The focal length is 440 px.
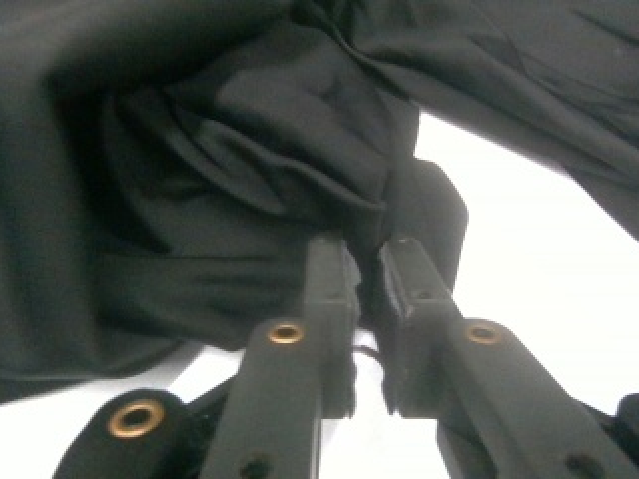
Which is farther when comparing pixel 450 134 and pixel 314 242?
pixel 450 134

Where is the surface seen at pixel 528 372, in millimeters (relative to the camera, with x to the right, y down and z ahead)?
(28, 18, 58)

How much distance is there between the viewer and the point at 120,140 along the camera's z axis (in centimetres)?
10.1

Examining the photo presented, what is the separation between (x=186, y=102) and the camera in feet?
0.37

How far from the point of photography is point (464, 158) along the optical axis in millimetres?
138

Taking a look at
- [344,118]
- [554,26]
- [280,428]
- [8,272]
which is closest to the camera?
[280,428]

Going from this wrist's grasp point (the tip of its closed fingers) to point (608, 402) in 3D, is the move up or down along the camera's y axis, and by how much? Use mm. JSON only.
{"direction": "down", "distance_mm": 37}

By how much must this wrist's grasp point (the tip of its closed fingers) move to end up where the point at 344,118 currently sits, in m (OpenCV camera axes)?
(-0.002, -0.042, 0.009)

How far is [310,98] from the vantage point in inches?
4.81

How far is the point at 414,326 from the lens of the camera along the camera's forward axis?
0.07 metres

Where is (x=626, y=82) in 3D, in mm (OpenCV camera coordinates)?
(126, -65, 178)

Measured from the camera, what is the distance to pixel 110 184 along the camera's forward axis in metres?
0.10

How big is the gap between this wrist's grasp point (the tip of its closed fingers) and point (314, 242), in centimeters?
1.9

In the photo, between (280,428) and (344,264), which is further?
(344,264)

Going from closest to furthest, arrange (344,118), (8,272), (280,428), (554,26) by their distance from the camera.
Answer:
(280,428), (8,272), (344,118), (554,26)

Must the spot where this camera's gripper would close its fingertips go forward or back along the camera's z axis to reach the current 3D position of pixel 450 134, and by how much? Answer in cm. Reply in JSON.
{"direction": "forward", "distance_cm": 2.6}

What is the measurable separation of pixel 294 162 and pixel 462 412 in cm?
6.6

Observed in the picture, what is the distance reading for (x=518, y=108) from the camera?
153 millimetres

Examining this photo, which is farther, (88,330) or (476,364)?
(88,330)

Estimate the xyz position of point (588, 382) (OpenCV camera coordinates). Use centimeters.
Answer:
(7.4, 3.9, 11.9)

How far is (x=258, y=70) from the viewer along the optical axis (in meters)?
0.12

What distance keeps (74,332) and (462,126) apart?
0.416 feet

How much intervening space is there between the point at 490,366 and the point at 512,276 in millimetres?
80

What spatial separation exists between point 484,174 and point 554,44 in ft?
0.26

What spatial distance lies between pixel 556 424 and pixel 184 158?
0.290ft

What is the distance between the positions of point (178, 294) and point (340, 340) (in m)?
0.04

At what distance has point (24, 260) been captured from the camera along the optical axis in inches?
3.17
